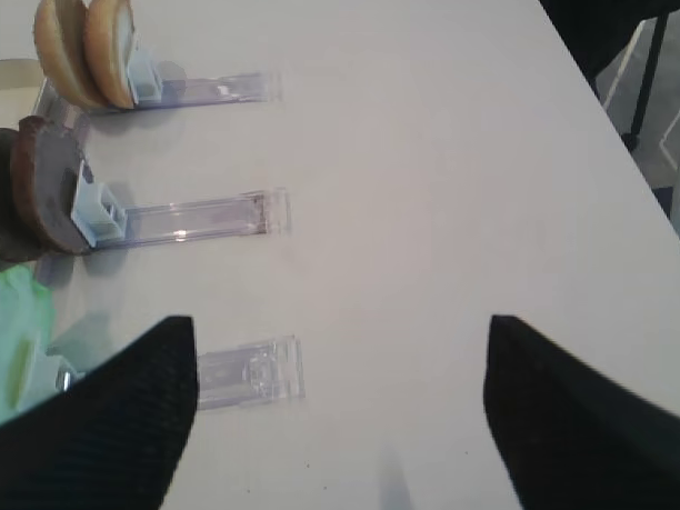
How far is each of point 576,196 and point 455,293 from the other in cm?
13.0

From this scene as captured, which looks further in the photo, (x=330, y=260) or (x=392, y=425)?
(x=330, y=260)

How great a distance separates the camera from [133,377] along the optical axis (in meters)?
0.09

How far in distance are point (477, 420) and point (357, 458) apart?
0.234 feet

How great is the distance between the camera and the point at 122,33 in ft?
1.37

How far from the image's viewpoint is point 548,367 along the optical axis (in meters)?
0.09

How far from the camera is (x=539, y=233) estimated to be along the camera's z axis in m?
0.39

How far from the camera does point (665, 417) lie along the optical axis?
0.08 metres

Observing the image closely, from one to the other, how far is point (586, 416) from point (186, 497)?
0.27 metres

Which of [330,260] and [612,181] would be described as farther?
[612,181]

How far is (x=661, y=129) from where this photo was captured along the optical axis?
62.68 inches

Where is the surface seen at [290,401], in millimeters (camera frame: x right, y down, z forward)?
(-29, 86, 320)

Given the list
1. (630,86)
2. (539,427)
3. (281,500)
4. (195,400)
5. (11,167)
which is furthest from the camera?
(630,86)

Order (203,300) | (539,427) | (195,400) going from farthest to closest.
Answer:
(203,300) → (195,400) → (539,427)

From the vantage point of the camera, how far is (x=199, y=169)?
0.43 metres

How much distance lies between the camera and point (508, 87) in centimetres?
48.0

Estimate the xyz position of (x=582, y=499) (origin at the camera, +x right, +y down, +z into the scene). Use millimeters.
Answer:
(35, 35, 79)

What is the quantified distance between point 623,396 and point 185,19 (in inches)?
22.72

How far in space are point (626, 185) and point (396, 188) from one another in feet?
0.57

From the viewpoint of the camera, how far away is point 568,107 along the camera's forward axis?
1.520 ft

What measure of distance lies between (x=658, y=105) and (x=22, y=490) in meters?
1.95

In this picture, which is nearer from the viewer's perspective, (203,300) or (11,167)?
(11,167)

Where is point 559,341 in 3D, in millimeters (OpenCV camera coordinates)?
(135, 53, 338)
